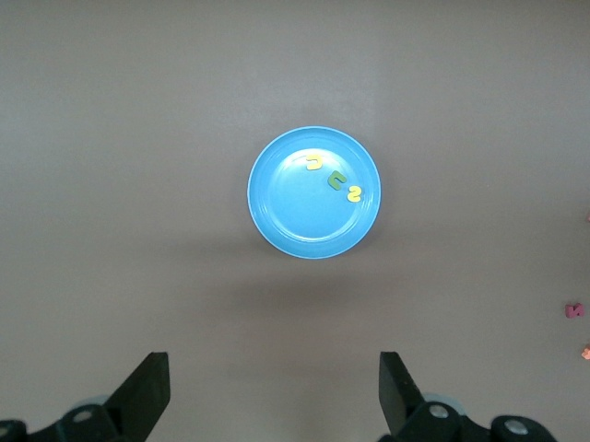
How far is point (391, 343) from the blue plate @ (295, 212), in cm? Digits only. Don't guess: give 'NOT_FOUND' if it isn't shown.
27.3
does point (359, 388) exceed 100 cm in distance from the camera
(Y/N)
N.
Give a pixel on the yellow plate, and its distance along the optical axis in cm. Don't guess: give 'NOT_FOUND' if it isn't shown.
NOT_FOUND
